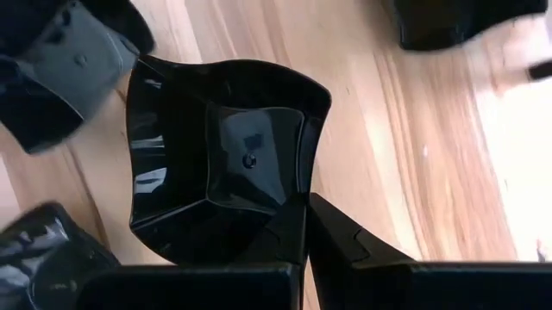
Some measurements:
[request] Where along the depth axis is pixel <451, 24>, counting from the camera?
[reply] 5.7 in
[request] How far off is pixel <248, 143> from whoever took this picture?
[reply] 4.6 in
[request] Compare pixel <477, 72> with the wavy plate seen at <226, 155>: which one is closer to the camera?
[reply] the wavy plate seen at <226, 155>
